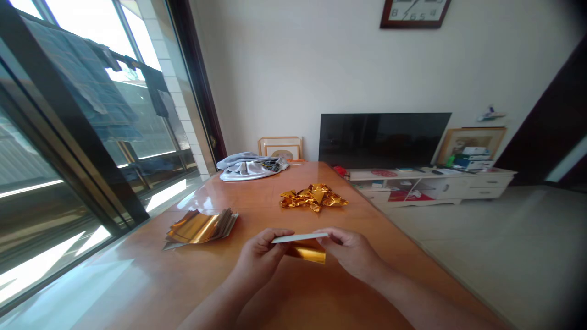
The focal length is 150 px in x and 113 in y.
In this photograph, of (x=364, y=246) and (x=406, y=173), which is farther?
(x=406, y=173)

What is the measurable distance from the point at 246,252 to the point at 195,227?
0.799 ft

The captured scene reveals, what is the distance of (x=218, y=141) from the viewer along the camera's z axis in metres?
1.391

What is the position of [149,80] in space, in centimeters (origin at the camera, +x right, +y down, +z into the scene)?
(-181.7, -147.9, 183.8)

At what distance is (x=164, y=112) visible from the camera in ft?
6.610

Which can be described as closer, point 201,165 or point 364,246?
point 364,246

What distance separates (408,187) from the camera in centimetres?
188.5

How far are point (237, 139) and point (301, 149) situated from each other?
0.738 metres

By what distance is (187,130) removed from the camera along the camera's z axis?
1339 millimetres

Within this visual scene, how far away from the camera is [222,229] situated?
0.404 metres

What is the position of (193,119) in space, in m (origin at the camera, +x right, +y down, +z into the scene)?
(-0.861, -0.566, 1.242)

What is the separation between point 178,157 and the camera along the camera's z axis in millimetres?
3061

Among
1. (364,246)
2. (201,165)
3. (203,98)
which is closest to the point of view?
(364,246)

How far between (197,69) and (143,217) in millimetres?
1343

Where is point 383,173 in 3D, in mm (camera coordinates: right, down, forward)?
(950, 54, 1561)

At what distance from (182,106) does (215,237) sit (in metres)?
1.426

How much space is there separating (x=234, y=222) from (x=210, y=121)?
122.9cm

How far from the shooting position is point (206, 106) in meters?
1.198

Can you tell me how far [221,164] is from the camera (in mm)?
1015

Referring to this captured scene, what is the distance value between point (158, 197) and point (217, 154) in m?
1.770

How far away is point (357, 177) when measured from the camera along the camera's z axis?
1.464 meters

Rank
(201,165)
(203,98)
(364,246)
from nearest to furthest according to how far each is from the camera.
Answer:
(364,246) → (203,98) → (201,165)
